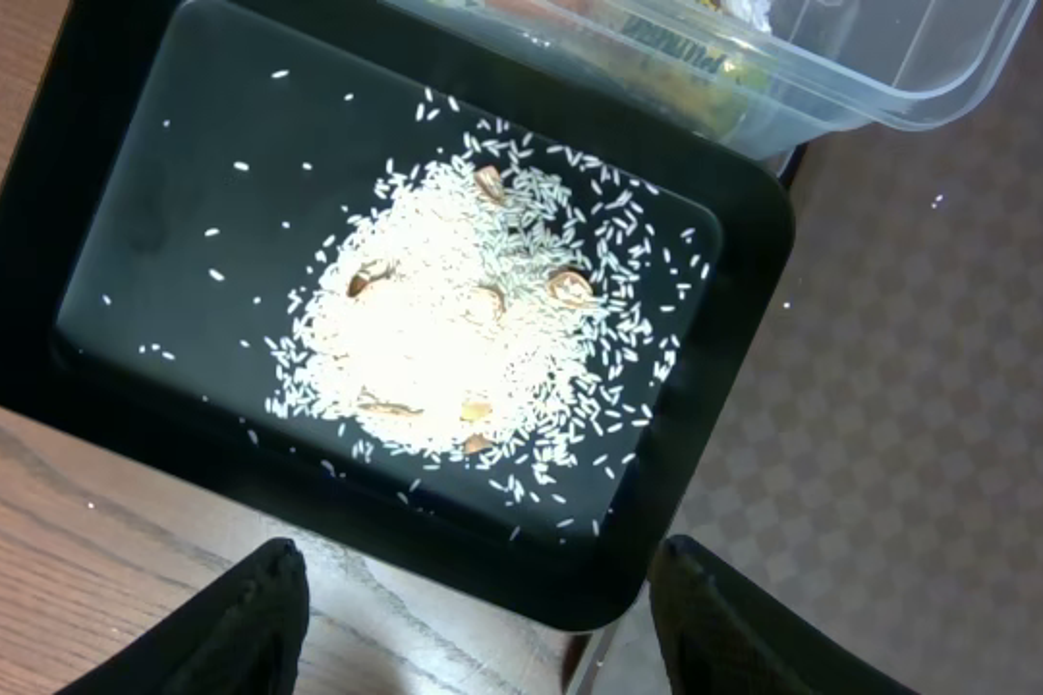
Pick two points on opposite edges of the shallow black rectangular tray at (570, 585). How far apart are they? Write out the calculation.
Physical size ≈ 27.3 cm
Edge pixels: (24, 137), (715, 417)
Size in the image = √((715 - 24)² + (417 - 137)²) = 746 px
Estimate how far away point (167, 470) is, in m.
0.227
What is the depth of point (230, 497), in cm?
22.6
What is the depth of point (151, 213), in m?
0.260
